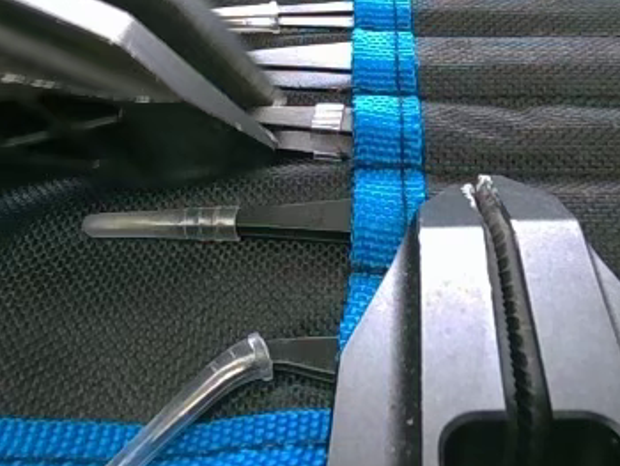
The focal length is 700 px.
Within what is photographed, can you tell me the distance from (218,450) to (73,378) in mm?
23

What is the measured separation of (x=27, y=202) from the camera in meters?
0.12

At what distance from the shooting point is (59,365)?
105 mm

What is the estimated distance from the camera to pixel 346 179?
0.375 ft

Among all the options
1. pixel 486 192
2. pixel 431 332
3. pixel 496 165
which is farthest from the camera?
pixel 496 165

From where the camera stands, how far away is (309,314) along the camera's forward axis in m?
0.10

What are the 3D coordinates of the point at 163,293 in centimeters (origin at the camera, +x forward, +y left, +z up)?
(10.7, 2.1, -0.9)

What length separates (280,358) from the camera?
0.320 feet

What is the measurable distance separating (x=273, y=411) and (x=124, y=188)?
4.7 cm

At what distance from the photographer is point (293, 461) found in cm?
9.2

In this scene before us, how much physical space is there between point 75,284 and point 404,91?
6.1 centimetres

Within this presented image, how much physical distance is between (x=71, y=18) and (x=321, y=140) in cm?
4.4

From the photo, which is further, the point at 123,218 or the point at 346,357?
the point at 123,218

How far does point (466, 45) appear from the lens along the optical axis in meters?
0.12

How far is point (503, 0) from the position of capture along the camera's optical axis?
0.13m

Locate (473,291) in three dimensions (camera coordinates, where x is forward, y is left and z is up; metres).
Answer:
(0.067, -0.016, -0.006)

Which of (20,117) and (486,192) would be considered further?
(20,117)

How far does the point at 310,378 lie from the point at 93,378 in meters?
0.03

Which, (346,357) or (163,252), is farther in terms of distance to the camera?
(163,252)

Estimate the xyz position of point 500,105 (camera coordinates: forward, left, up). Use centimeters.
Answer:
(11.8, -3.3, 2.2)

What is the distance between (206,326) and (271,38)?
61 millimetres

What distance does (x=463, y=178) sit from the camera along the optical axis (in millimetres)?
107

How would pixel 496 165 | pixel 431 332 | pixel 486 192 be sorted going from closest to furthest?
pixel 431 332 < pixel 486 192 < pixel 496 165
